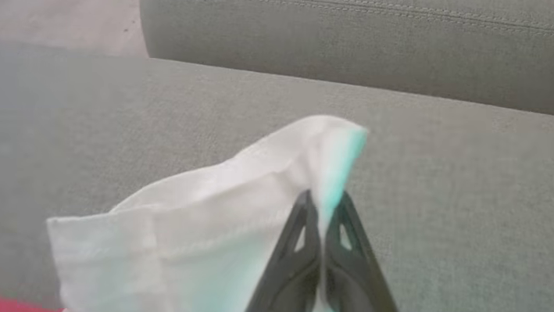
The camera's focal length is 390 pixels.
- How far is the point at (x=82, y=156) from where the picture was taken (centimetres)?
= 27.4
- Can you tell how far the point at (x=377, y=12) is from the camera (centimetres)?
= 39.0
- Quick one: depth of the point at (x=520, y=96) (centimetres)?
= 37.5
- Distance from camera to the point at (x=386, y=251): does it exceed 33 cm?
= no
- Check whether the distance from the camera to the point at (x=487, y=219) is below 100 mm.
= no
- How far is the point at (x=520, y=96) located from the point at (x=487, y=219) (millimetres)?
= 241
